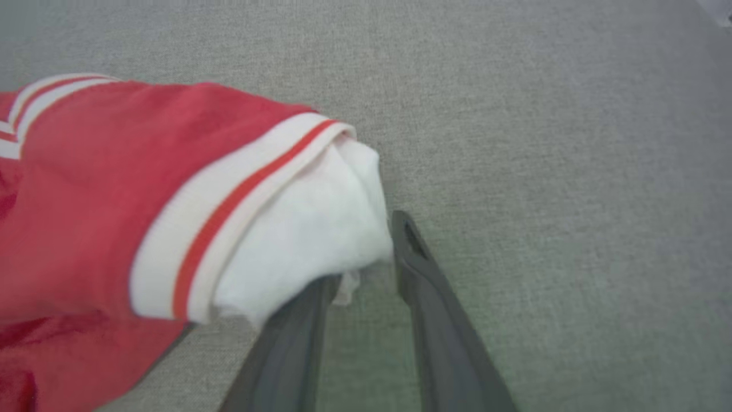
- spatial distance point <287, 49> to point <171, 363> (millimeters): 158
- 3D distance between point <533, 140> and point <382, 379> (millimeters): 124
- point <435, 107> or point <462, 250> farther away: point <435, 107>
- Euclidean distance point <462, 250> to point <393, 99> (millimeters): 80
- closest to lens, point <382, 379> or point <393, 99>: point <382, 379>
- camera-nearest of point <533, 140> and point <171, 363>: point <171, 363>
